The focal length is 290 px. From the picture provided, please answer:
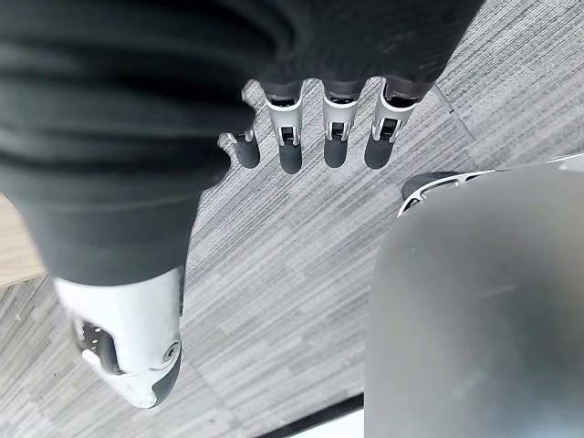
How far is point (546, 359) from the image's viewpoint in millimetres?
85

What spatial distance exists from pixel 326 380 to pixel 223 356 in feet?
0.878

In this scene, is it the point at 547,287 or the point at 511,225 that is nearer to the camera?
the point at 547,287

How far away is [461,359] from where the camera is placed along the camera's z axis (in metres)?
0.100

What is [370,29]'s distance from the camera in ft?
0.230

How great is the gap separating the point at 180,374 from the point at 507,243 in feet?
2.888

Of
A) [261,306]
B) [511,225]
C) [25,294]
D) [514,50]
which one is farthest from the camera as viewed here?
[25,294]

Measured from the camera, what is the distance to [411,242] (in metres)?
0.160

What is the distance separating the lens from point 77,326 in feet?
0.241

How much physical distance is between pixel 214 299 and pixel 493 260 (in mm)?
661

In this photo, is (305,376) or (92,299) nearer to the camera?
(92,299)

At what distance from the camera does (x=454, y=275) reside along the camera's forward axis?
0.122m

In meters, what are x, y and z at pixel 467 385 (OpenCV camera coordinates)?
(0.063, 0.051, 0.095)

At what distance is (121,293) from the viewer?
67mm

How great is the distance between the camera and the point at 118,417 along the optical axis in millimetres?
952

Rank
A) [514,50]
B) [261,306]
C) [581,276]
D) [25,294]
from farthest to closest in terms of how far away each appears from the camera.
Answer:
[25,294] > [261,306] > [514,50] > [581,276]

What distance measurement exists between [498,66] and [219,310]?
0.710 m

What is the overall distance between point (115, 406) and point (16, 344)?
453 mm

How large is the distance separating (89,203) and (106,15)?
0.098ft

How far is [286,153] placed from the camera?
17.5cm

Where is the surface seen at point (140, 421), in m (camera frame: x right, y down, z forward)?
(-0.439, 0.604, 0.919)

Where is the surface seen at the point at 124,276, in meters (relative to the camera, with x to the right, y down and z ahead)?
(-0.034, 0.010, 0.064)

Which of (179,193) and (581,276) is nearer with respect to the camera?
(179,193)
